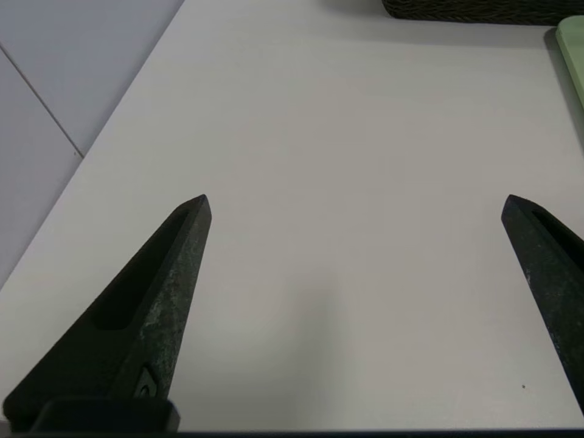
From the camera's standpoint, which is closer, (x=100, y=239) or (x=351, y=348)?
(x=351, y=348)

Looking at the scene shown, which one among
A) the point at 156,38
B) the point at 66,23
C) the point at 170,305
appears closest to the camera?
the point at 170,305

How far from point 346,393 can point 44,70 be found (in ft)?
1.067

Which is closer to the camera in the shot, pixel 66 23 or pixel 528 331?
pixel 528 331

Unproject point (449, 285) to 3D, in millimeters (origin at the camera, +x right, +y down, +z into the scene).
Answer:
(107, 45, 258)

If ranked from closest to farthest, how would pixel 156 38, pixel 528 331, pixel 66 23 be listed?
1. pixel 528 331
2. pixel 66 23
3. pixel 156 38

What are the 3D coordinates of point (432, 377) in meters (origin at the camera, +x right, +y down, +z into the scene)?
(0.084, 0.095, 0.228)

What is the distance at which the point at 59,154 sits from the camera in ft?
1.112

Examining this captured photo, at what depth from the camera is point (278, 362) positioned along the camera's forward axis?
0.801 feet

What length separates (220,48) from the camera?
1.418 feet

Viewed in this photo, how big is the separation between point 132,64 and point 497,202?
0.381 m

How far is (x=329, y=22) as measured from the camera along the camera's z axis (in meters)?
0.443

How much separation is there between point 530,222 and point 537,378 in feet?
0.567

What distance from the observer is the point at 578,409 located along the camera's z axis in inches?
8.23

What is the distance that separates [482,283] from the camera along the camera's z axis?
0.256 m

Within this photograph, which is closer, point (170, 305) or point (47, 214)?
point (170, 305)

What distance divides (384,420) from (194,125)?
0.289 meters

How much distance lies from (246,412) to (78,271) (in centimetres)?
16.2

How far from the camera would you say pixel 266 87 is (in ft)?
1.274

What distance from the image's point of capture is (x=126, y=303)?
8.2 centimetres

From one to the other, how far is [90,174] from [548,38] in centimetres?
47.1

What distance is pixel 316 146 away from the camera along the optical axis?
1.113 ft

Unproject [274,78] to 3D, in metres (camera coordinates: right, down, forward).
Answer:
(-0.017, -0.142, 0.396)
